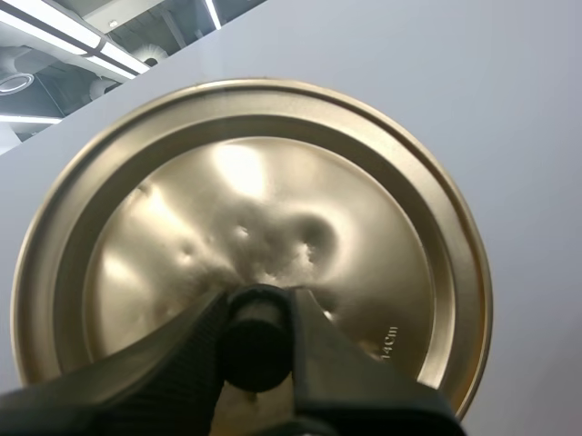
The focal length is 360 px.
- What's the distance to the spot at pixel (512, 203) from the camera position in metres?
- 0.392 meters.
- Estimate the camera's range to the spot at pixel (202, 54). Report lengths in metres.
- 0.398 meters.
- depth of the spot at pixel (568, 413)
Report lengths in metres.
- 0.471 meters.
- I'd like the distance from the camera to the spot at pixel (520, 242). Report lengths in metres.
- 0.399 meters.
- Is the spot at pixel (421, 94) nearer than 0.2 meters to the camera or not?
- Nope.
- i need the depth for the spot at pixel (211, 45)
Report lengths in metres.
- 0.400 meters.
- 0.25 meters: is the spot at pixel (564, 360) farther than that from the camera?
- Yep.
